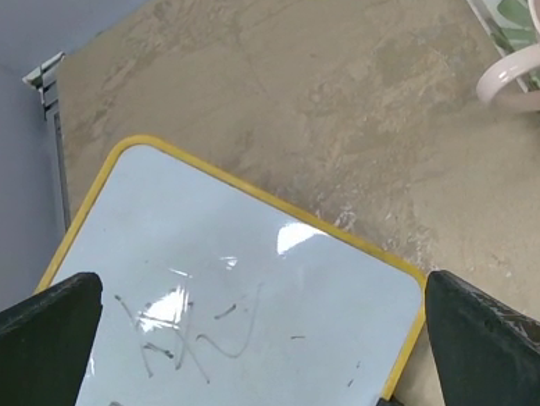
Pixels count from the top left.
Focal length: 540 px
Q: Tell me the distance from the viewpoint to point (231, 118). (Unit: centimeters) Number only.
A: 47.5
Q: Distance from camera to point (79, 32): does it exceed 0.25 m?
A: Yes
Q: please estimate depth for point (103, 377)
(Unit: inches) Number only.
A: 12.3
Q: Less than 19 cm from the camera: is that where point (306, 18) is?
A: No
